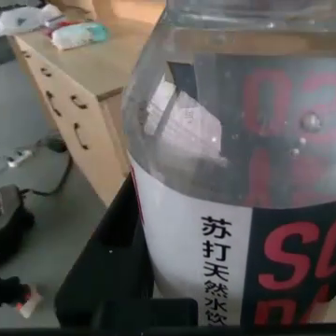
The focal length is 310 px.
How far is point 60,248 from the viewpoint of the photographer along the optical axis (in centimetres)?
163.8

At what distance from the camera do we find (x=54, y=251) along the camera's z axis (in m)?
1.636

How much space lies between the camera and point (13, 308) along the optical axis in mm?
1377

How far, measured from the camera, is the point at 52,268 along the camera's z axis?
61.08 inches

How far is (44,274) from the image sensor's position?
1530 mm

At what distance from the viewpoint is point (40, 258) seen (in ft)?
5.309

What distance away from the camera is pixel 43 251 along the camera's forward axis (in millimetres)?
1653

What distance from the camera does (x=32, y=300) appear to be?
4.622ft
